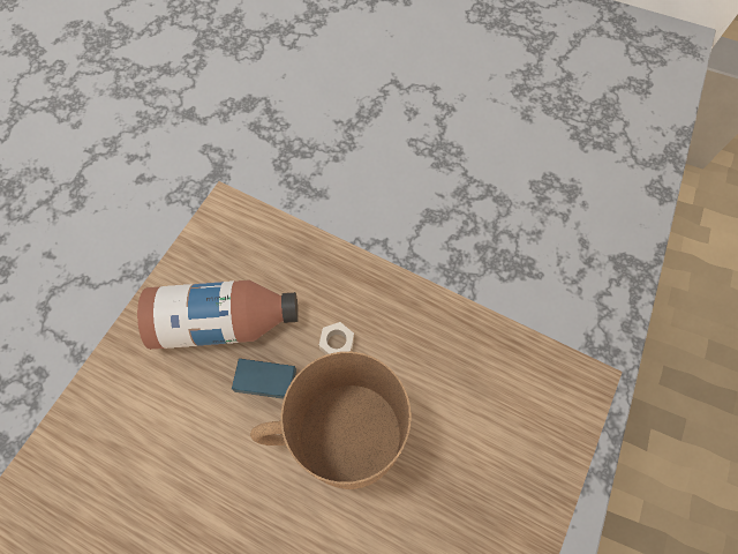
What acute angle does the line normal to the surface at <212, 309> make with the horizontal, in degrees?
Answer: 76
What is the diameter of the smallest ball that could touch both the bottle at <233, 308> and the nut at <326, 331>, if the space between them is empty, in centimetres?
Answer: 2.6
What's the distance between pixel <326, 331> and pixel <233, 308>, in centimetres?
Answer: 9.6
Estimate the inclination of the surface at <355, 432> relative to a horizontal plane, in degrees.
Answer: 0
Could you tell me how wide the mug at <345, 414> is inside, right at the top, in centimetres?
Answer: 9.6
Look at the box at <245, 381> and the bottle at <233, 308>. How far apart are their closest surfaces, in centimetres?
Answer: 1.5
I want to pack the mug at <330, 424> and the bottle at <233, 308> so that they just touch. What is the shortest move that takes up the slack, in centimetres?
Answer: 6.9
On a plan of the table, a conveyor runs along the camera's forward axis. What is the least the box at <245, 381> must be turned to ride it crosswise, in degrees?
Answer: 8
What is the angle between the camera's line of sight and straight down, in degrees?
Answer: 23
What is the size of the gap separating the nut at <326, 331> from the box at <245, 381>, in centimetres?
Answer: 3.1
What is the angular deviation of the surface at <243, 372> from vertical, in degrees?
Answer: 90
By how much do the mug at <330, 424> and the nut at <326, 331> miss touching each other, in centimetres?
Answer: 2.7
